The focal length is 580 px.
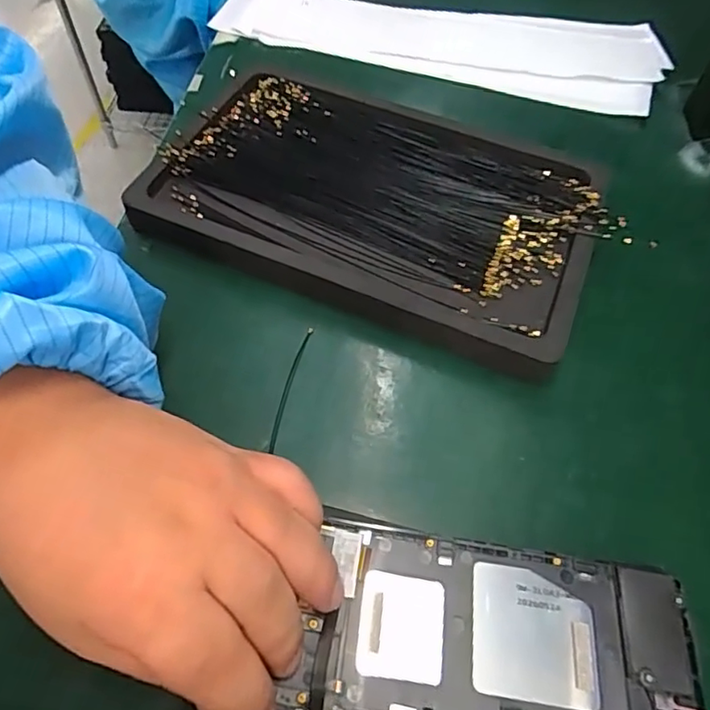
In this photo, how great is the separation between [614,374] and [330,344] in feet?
0.459

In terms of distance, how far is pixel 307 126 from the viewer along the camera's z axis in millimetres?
365

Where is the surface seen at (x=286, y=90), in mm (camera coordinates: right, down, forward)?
(-46, -177, 377)

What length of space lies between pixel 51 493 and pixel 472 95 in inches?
14.93

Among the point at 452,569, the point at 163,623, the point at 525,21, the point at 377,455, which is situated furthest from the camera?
the point at 525,21

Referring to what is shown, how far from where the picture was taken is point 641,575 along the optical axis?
0.217 meters

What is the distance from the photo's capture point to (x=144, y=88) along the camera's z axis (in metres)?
1.405

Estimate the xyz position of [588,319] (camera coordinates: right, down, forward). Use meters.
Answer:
(0.118, -0.018, 0.298)

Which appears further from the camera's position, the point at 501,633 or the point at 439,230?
the point at 439,230

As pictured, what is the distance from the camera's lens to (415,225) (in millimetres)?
324

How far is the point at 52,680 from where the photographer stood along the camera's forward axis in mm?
221

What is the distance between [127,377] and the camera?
0.681ft

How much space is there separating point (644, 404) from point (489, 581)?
124mm

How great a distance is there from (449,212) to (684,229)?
14.4cm

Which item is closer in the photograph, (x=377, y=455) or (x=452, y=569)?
(x=452, y=569)

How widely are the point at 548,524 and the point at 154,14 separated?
576 millimetres

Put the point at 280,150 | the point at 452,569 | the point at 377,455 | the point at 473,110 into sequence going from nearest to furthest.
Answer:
the point at 452,569 → the point at 377,455 → the point at 280,150 → the point at 473,110

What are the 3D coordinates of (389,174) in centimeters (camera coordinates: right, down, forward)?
(2.0, -11.0, 34.7)

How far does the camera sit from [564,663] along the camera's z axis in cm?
20.4

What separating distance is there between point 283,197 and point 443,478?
0.181 metres

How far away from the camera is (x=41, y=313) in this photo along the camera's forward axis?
0.559 feet

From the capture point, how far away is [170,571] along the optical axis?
0.162 m

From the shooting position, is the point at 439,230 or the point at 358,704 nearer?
the point at 358,704
